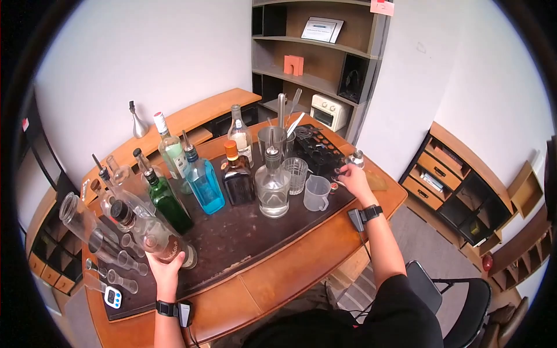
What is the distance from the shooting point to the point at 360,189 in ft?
1.580

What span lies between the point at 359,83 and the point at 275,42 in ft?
3.236

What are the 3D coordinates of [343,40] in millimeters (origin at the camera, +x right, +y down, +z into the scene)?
(432, -1089, 1014)

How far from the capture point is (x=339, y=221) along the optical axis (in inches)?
20.19

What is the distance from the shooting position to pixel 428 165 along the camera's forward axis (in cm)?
107.3

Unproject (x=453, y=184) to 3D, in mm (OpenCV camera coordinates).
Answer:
(1357, 34, 979)

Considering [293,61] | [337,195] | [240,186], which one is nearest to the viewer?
[240,186]

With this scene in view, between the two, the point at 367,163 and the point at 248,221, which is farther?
the point at 367,163

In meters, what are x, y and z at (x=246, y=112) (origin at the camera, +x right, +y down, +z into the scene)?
(-0.356, -0.597, 1.449)

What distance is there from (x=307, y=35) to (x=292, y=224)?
149.8 cm

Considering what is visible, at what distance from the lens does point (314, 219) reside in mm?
528

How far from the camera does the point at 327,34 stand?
1020 millimetres

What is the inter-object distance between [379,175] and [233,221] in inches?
21.85

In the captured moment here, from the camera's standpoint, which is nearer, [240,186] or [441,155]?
[240,186]

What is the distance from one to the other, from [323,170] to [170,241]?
1.731 feet

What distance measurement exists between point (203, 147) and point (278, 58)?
4.327 ft

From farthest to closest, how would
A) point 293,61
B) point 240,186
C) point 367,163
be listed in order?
point 293,61
point 367,163
point 240,186

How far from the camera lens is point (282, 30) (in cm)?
130.5

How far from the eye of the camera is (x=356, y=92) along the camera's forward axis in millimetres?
1050

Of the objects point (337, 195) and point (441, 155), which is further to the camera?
point (441, 155)

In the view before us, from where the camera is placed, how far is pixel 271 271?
41.5cm

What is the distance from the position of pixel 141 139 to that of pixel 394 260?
5.199ft

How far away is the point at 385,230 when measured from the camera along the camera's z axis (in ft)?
1.355
